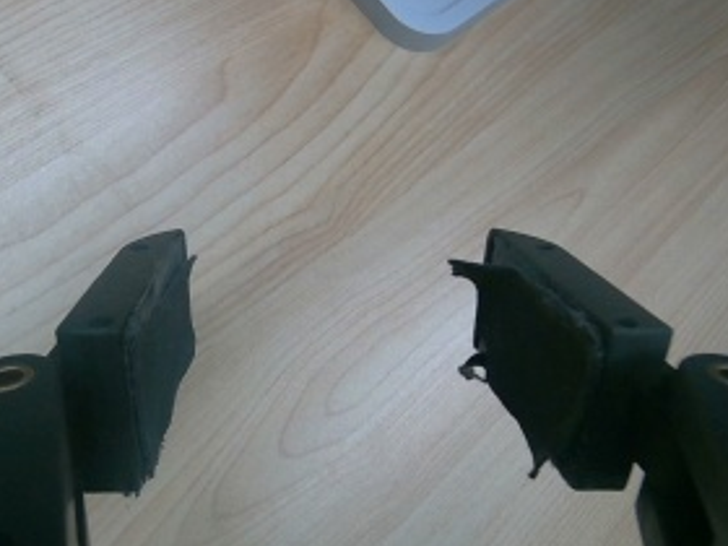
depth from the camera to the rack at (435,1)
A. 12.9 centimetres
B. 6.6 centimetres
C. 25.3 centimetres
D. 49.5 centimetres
C. 25.3 centimetres
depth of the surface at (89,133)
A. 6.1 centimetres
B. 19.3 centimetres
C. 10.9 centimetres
B. 19.3 centimetres
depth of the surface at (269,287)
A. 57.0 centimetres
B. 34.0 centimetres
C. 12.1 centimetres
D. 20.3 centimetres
D. 20.3 centimetres
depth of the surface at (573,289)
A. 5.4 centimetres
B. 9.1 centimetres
B. 9.1 centimetres
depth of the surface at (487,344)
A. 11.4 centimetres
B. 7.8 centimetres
A. 11.4 centimetres
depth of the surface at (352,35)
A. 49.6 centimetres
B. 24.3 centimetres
B. 24.3 centimetres
